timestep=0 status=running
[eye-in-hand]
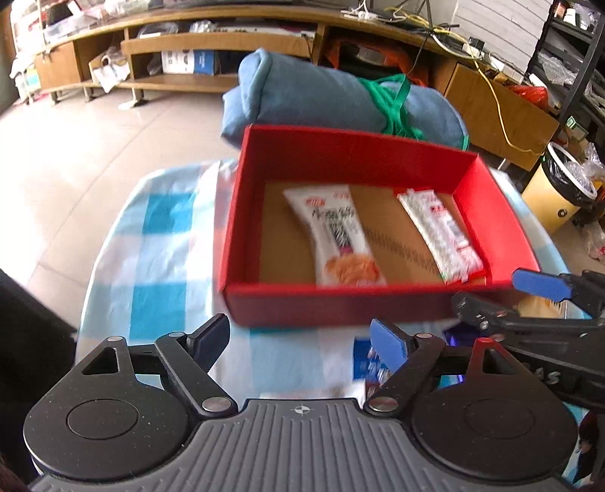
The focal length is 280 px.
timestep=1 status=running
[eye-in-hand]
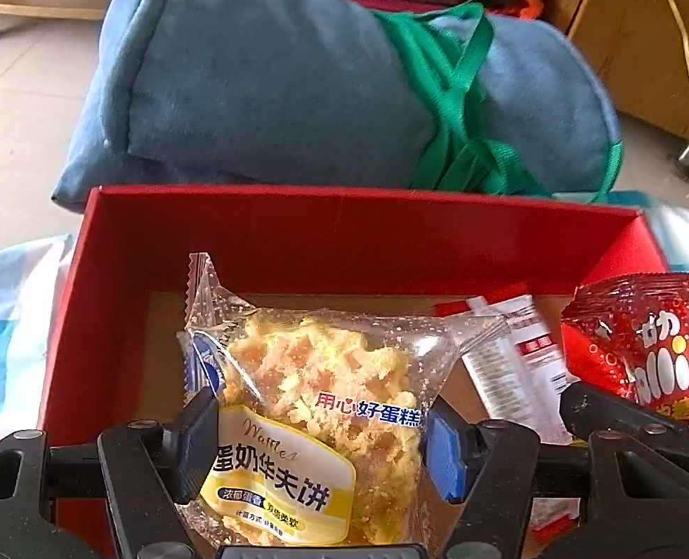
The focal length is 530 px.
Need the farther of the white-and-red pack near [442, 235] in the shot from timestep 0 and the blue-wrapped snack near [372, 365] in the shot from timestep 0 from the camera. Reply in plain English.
Between the white-and-red pack near [442, 235] in the shot from timestep 0 and the blue-wrapped snack near [372, 365] in the shot from timestep 0, the greater distance from the camera belongs to the white-and-red pack.
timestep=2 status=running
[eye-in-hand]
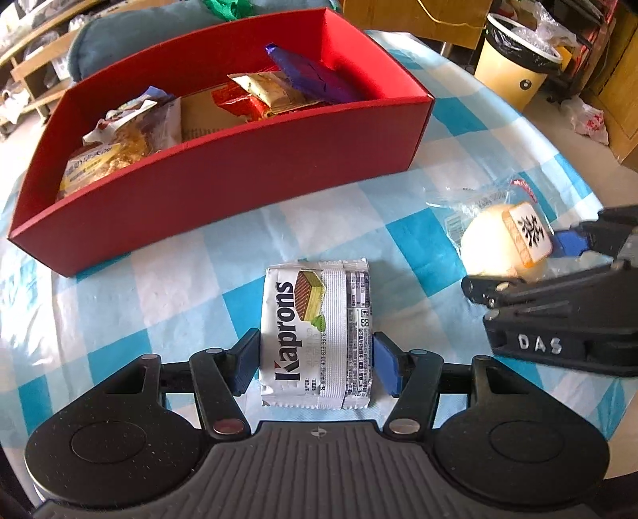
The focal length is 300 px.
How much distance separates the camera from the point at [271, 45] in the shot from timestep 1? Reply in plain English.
The z-distance from the camera to the point at [271, 45] in the shot from timestep 1 is 26.9 cm.
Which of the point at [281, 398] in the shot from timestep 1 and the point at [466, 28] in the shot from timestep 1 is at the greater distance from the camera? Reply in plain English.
Of the point at [281, 398] in the shot from timestep 1 and the point at [466, 28] in the shot from timestep 1, the one with the larger depth is the point at [466, 28] in the shot from timestep 1.
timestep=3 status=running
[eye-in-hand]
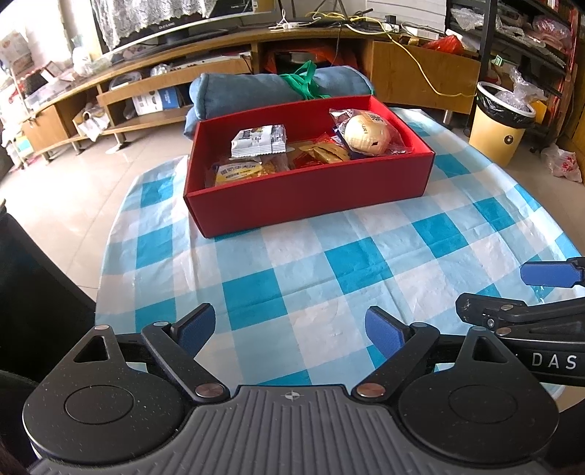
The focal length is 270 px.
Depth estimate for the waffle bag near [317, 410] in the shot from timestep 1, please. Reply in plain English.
Judging by eye, the waffle bag near [317, 410] in the shot from timestep 1 is 12.8 cm from the camera.
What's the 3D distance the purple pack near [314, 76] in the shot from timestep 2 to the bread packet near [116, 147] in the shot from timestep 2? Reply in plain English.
In the real scene, the purple pack near [314, 76] in the shot from timestep 2 and the bread packet near [116, 147] in the shot from timestep 2 are separated by 14.8 cm, point to point.
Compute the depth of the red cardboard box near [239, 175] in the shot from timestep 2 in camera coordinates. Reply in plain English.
The depth of the red cardboard box near [239, 175] in the shot from timestep 2 is 15.9 cm.
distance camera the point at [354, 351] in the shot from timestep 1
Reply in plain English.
The camera sees the point at [354, 351] in the shot from timestep 1 at a depth of 13.4 cm.
